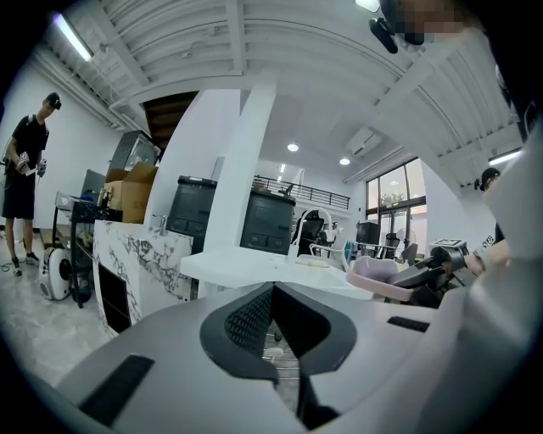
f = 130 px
Question: Which object has the greater depth, the surface at (342, 223) or the surface at (183, 229)? Tell me briefly.
Answer: The surface at (342, 223) is further.

Question: dist the surface at (194, 142) to the surface at (183, 229)? Tell me briefly.
Answer: About 1.18 m.

Question: What's the camera's distance to the surface at (374, 166)? Tell me briefly.
Answer: About 5.04 m from the camera.

Question: Which sits closer to the camera, the surface at (271, 204) or the surface at (224, 125), in this frame? Tell me briefly.
Answer: The surface at (271, 204), I think.

Question: For the log: distance between the surface at (342, 223) and the surface at (224, 125)? Tell me briefly.
Answer: Somewhere around 6.72 m.

Question: Give me the depth of the surface at (194, 142). Tell me briefly.
Answer: Estimated at 1.41 m.

Question: Say whether the surface at (299, 236) is located less than 2 m from the camera that shot this. Answer yes or no.
Answer: yes

Question: If you stretched a string from the surface at (374, 166) straight to the surface at (299, 236), how long would it be? Tell me briefly.
Answer: About 6.98 m, straight-line.

